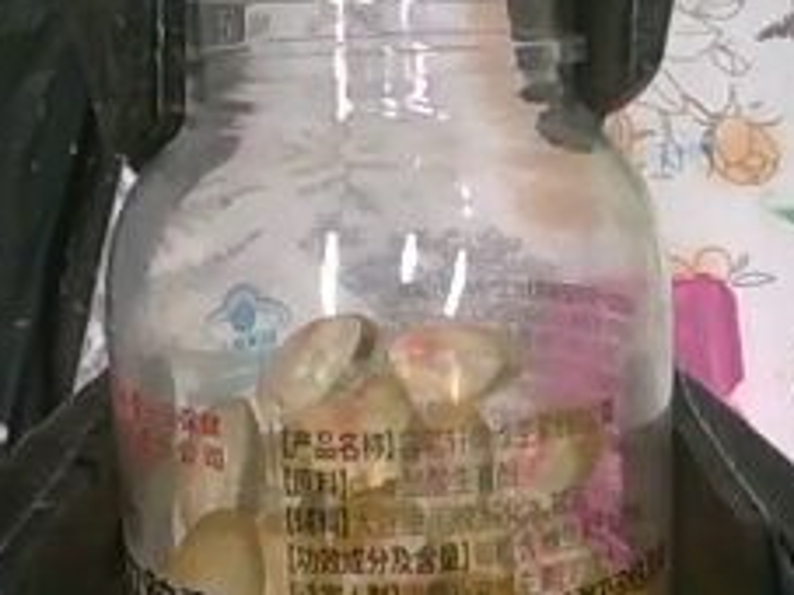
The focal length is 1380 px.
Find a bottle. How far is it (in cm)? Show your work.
Location: (390, 288)
Endpoints: (125, 483), (670, 479)
Apparent size = sqrt((670 - 125)^2 + (483 - 479)^2) = 545 px
Physical size ≈ 4.7 cm
Distance = focal length * physical size / apparent size = 1380 * 4.7 / 545 = 11.9 cm
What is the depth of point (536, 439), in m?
0.110
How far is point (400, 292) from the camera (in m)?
0.109
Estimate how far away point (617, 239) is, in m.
0.120
